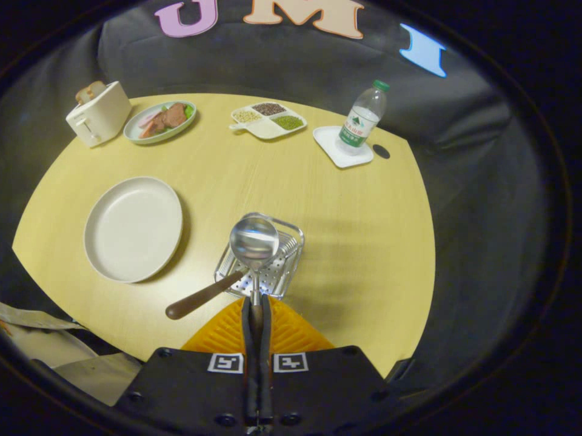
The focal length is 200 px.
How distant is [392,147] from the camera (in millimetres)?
502

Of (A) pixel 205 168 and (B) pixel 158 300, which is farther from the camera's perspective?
(A) pixel 205 168

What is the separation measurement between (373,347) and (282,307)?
0.299 metres

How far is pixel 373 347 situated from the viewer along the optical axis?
267 mm

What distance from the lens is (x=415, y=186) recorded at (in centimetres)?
45.1

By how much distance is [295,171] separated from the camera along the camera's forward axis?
0.396m

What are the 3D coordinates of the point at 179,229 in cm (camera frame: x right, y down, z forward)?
(-16.9, 2.0, 26.8)

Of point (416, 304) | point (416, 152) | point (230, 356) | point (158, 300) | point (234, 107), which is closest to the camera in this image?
point (230, 356)

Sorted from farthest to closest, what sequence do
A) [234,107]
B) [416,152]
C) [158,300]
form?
[416,152], [234,107], [158,300]

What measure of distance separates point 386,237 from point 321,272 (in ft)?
0.539

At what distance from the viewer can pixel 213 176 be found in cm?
35.9

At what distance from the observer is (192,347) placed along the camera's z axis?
66mm

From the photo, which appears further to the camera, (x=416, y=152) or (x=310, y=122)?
(x=416, y=152)

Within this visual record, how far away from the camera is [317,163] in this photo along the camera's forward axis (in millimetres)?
416

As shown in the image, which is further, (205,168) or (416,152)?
(416,152)

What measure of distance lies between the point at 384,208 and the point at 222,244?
335 millimetres

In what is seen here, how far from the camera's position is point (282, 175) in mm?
386

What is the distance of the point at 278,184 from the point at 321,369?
351 mm

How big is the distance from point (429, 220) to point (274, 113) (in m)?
0.507

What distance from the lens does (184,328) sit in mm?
228

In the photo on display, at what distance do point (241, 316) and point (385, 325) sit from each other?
0.327 metres

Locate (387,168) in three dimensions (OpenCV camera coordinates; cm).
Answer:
(25.3, -14.7, 45.5)

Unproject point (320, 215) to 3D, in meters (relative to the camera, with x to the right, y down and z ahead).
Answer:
(0.054, -0.006, 0.361)
